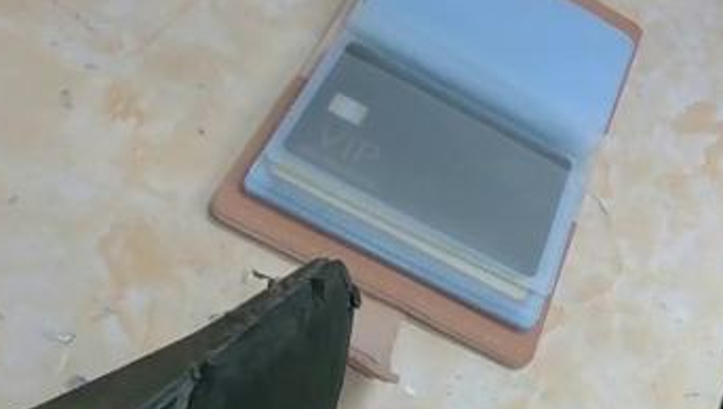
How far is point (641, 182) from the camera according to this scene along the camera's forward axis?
12.87 inches

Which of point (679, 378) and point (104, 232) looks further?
point (679, 378)

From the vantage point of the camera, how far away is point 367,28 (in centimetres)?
31.3

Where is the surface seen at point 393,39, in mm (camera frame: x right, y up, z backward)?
(11, 56, -312)

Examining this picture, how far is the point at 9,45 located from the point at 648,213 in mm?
210

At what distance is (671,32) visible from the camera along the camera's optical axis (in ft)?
1.231

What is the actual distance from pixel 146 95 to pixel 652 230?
17.3 centimetres

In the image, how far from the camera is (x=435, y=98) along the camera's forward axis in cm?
30.4

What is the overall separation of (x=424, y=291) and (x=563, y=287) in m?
0.051

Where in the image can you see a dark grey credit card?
[441, 167]

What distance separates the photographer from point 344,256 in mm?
275

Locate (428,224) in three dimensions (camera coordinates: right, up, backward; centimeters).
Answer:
(2.1, -0.6, -28.0)

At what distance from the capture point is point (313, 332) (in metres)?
0.134

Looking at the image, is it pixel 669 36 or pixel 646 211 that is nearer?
pixel 646 211

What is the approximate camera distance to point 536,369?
27.7 centimetres

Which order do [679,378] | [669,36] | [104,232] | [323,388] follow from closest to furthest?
[323,388], [104,232], [679,378], [669,36]

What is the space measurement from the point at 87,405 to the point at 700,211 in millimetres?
279

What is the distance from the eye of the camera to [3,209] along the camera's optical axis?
26.1 centimetres
